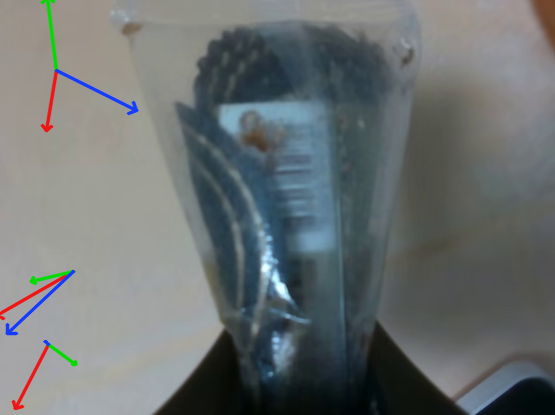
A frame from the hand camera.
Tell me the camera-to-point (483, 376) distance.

About 24.0 centimeters

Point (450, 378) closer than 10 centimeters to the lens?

No

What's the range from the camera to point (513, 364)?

About 24.0 centimeters

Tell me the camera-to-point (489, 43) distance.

About 24.6 centimeters

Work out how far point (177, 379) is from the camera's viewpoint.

About 23.2 centimeters

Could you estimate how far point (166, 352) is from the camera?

About 23.2 centimeters

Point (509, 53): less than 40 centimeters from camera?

Yes

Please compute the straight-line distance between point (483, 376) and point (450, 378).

About 1.5 centimeters

